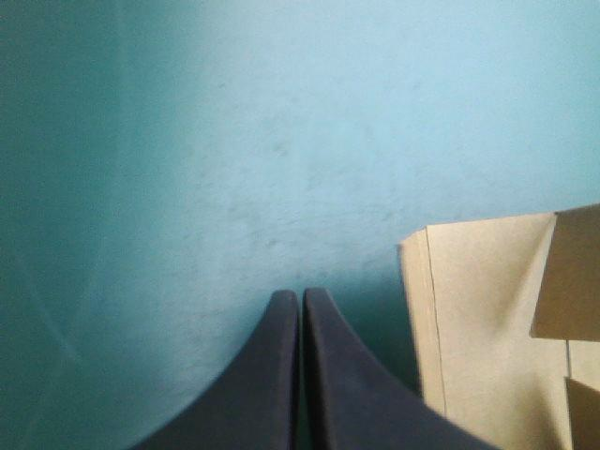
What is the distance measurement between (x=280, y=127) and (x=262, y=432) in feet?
1.17

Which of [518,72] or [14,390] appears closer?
[14,390]

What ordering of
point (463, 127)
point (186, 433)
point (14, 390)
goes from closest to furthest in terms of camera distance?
1. point (186, 433)
2. point (14, 390)
3. point (463, 127)

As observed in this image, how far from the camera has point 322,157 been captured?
0.41 meters

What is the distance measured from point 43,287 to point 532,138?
466 mm

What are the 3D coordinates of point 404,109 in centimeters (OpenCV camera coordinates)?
(10.5, -9.1, 45.3)

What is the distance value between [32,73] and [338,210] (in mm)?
261

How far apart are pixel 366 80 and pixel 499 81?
0.517 feet

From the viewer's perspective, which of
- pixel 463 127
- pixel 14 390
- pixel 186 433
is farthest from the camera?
pixel 463 127

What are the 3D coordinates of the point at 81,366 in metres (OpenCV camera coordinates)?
(-0.140, 0.107, 0.305)

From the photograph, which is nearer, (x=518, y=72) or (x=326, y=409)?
(x=326, y=409)

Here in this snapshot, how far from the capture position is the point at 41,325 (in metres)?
0.30

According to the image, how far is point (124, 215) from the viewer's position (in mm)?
341

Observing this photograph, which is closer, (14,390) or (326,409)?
(326,409)

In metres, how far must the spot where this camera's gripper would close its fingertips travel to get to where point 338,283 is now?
0.27

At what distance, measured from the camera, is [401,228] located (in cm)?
41.5

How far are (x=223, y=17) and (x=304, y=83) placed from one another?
9.3 centimetres

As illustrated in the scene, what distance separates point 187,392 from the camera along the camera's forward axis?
319mm

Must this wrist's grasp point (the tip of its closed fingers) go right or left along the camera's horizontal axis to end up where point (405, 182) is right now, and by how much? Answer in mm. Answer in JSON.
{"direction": "right", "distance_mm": 99}

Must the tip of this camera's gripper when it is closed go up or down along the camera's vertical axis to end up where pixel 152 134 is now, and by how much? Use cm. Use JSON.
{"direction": "up", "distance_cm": 8.5}

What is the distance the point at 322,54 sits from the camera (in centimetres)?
44.1

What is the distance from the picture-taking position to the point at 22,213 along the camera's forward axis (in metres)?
0.32

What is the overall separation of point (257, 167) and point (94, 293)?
0.16 metres

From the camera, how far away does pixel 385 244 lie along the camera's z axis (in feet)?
1.33

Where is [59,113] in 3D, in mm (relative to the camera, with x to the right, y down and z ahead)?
(-176, -66, 348)

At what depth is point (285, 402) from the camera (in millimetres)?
70

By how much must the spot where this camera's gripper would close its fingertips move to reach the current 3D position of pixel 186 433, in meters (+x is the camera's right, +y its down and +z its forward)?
(-0.016, -0.001, -0.058)
